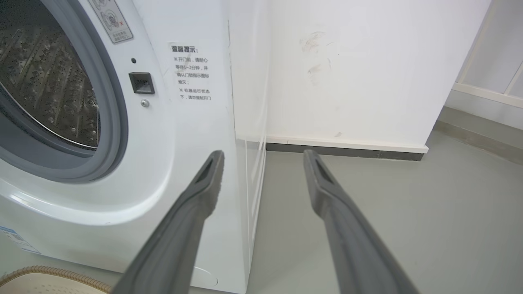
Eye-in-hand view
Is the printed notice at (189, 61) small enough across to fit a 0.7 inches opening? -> no
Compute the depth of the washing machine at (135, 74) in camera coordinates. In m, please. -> about 0.205 meters
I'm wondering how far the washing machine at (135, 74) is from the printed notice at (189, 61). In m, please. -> about 0.075 meters
